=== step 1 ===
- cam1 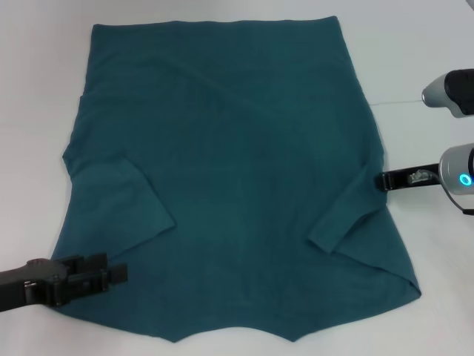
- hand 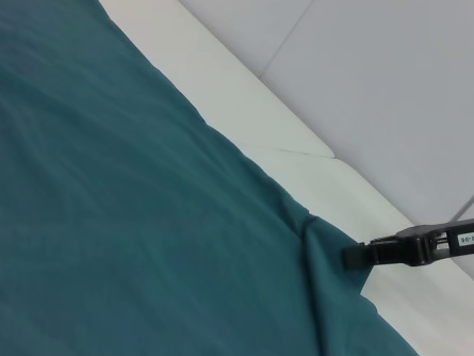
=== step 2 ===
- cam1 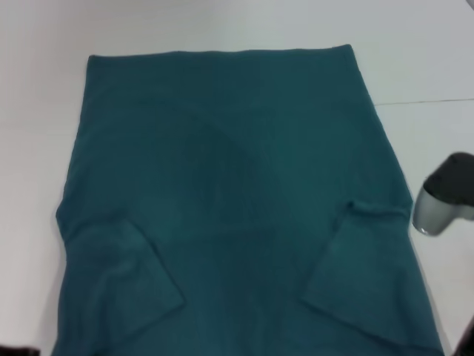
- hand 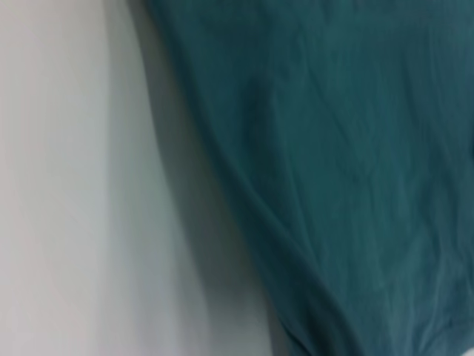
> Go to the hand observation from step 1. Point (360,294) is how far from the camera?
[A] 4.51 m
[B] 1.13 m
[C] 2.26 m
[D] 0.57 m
D
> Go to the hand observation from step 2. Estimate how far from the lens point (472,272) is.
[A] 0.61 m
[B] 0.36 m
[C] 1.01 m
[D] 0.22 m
B
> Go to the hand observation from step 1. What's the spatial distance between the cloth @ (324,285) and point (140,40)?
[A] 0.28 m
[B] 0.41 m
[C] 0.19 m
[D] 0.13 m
B
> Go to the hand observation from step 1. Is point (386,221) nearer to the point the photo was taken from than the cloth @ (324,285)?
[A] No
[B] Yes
A
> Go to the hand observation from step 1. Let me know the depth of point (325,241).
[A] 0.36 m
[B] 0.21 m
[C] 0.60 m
C
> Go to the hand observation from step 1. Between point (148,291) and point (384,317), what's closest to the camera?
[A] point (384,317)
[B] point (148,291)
B
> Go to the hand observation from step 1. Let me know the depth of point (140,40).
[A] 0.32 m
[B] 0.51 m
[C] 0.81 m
C
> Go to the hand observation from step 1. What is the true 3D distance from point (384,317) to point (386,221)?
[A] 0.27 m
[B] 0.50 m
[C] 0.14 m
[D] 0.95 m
A
